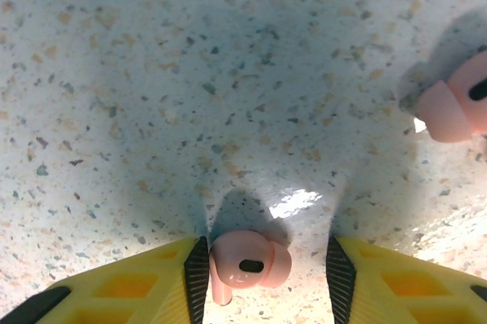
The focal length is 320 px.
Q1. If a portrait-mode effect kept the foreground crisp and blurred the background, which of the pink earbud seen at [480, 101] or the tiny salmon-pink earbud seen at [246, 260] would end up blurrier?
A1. the tiny salmon-pink earbud

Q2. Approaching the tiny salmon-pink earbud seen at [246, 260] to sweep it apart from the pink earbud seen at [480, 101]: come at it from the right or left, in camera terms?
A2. right

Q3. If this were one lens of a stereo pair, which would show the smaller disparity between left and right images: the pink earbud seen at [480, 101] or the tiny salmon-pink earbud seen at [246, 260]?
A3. the tiny salmon-pink earbud

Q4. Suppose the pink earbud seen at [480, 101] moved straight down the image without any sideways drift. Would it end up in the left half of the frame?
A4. no

